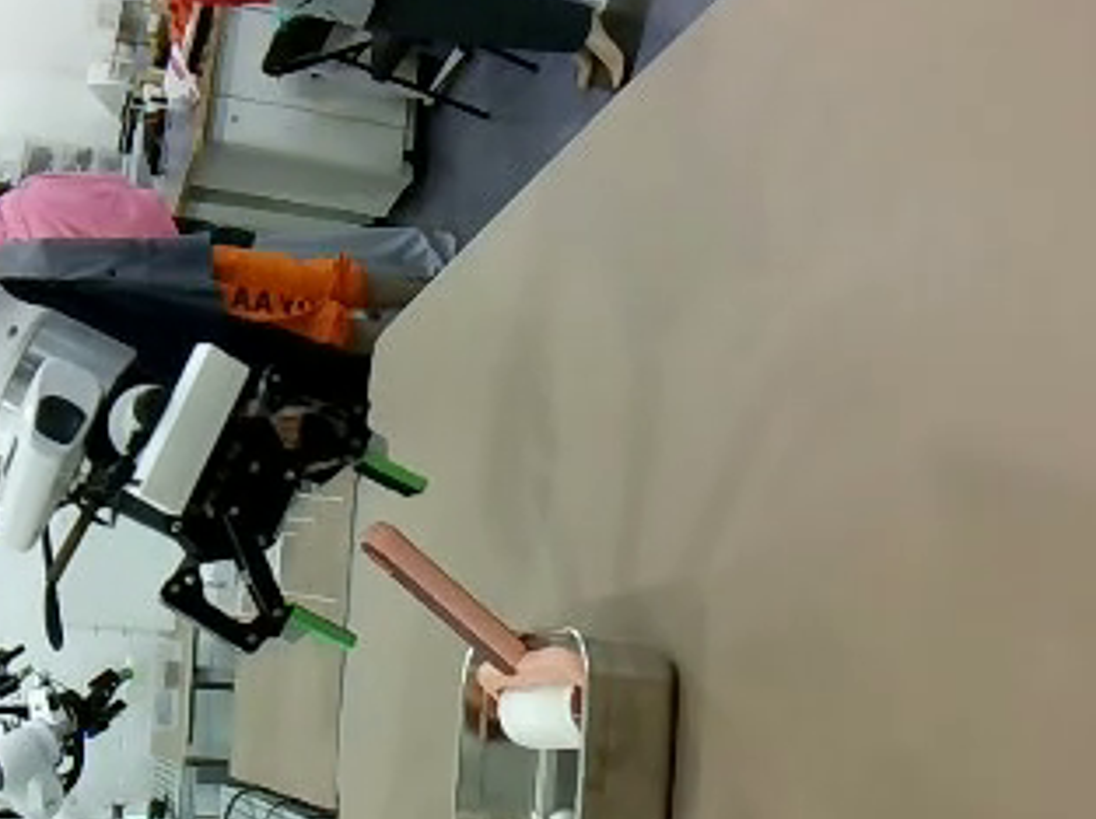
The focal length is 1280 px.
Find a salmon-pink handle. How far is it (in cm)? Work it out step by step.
Pixel: (421, 579)
Opposite edges: (368, 530), (515, 660)
Apparent size = √((515 - 368)² + (660 - 530)²) = 196 px
Physical size ≈ 10.5 cm
Depth = focal length · physical size / apparent size = 1280 · 10.5 / 196 = 68.6 cm
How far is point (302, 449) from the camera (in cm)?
66.8
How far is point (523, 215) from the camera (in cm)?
91.2
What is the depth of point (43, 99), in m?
5.169
